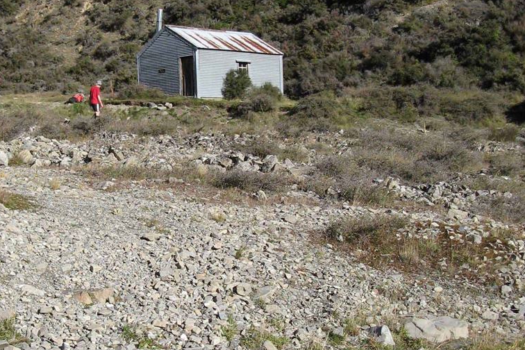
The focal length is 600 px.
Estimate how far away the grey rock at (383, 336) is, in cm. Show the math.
Endpoints: (370, 327), (394, 344)
Physical size: about 27.9 cm
Apparent size = sqrt((394 - 370)^2 + (344 - 327)^2) = 29 px
Distance from the camera = focal length * physical size / apparent size = 600 * 27.9 / 29 = 577.2 cm
